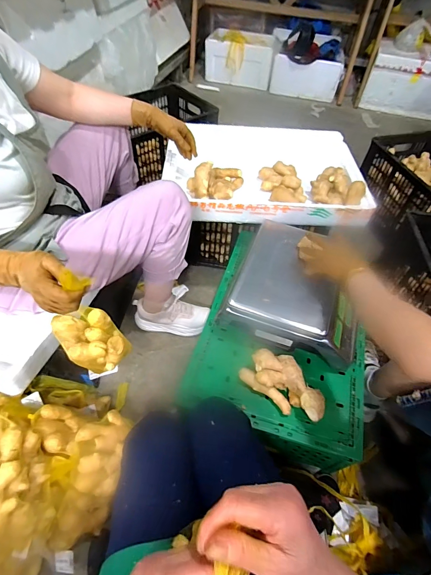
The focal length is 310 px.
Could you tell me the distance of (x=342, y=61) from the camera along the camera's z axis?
2.188 metres

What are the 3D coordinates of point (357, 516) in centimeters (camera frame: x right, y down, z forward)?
(30.8, 50.0, 62.8)

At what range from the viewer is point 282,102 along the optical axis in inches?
92.56

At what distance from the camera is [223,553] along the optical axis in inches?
7.57

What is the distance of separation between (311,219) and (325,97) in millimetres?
1873

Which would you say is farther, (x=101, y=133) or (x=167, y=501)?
(x=101, y=133)

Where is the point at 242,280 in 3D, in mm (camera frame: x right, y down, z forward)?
(63, -13, 724)

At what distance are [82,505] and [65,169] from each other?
80.4 cm

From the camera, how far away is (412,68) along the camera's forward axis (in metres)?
2.040

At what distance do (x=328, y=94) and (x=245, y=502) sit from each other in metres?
2.699

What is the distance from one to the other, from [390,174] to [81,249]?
1261 mm

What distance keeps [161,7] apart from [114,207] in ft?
6.870

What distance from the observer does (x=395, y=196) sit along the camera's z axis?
1299 mm

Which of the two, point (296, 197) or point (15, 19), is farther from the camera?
point (15, 19)

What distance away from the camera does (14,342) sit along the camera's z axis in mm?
794

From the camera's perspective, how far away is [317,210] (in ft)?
2.918

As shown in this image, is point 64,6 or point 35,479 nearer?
point 35,479

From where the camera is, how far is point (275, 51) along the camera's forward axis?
2.271m

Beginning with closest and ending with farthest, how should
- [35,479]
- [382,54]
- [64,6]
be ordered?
1. [35,479]
2. [64,6]
3. [382,54]

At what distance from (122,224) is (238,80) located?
7.329 ft

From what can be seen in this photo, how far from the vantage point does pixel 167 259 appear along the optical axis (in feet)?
2.464

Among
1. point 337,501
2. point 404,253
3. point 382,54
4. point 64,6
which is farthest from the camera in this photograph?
point 382,54

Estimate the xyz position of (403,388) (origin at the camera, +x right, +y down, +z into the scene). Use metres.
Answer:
(0.425, 0.230, 0.676)
